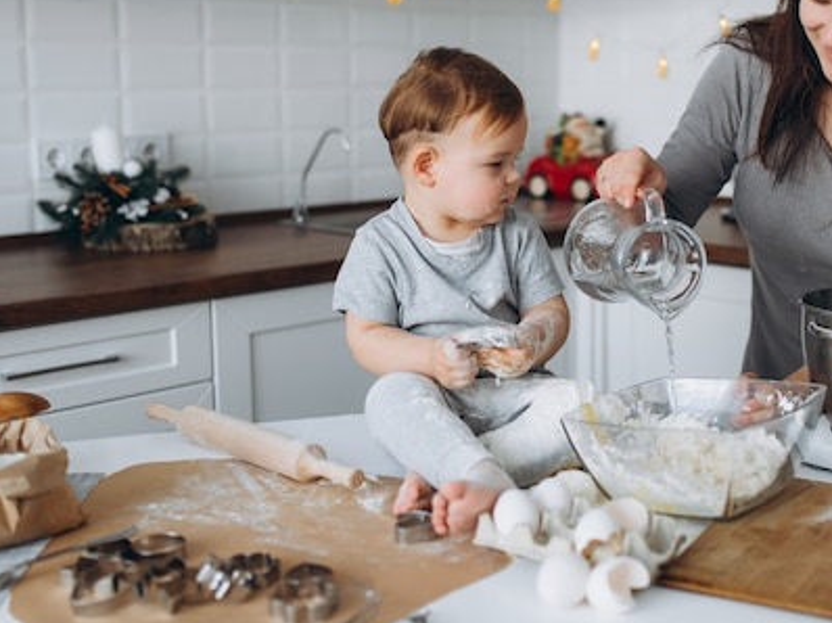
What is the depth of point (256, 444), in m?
1.251
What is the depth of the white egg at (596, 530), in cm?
98.9
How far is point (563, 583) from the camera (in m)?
0.944
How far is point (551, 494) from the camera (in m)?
1.078
